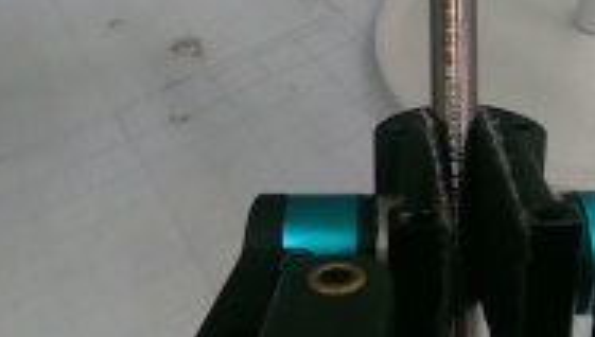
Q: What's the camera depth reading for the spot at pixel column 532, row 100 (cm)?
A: 28.4 cm, roughly.
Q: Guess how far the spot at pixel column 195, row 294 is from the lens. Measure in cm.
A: I'd estimate 25.9 cm.
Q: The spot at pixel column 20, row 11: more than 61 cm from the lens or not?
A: No.
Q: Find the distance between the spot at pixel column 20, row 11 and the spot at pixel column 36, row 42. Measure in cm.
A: Estimated: 3.9 cm.
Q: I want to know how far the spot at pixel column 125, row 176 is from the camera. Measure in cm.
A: The camera is 30.7 cm from the spot at pixel column 125, row 176.
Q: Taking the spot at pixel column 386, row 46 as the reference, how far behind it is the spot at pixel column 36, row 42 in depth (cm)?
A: Close to 6.9 cm.
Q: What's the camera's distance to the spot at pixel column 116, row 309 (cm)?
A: Maybe 26.1 cm.
